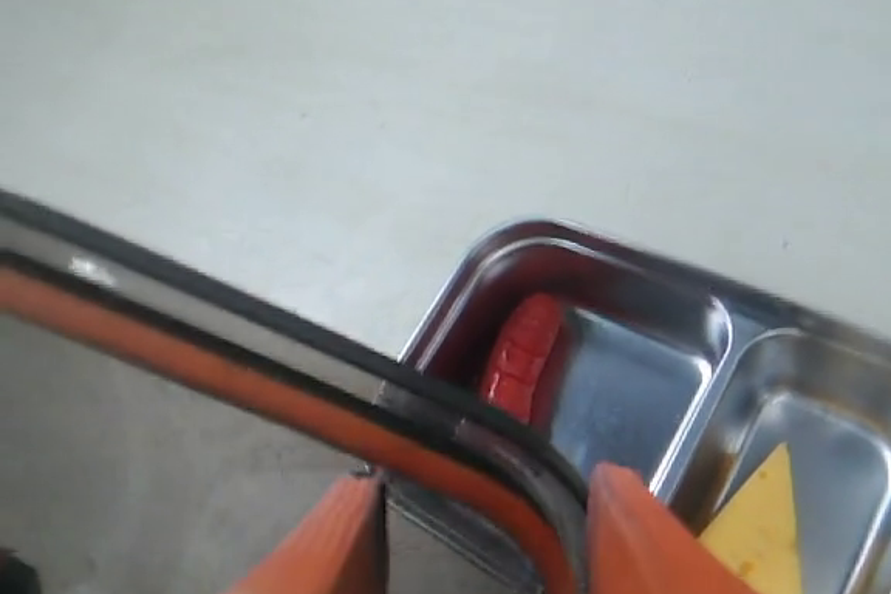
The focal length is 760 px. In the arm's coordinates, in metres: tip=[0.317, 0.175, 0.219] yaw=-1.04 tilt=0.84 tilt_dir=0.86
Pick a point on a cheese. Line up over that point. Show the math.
Cheese: at (751, 535)
Where the gripper would land: (488, 525)
Gap right in the picture ~ 0.038 m
Gap up in the picture ~ 0.030 m
Picture right, in the arm's axes = (cos(yaw), sin(yaw)) = (cos(-1.04), sin(-1.04)) = (0.506, -0.862)
Picture up, in the arm's axes = (-sin(yaw), cos(yaw)) = (0.862, 0.506)
Move = gap right * picture right + gap up * picture up = 0.038 * (0.506, -0.862) + 0.030 * (0.862, 0.506) = (0.045, -0.018) m
Target = tip + move = (0.317, 0.175) + (0.045, -0.018) = (0.362, 0.157) m
Length of the move = sqrt(0.045**2 + (-0.018)**2) = 0.048 m
Lined up already (within 0.02 m)? 0.048 >= 0.02, so no
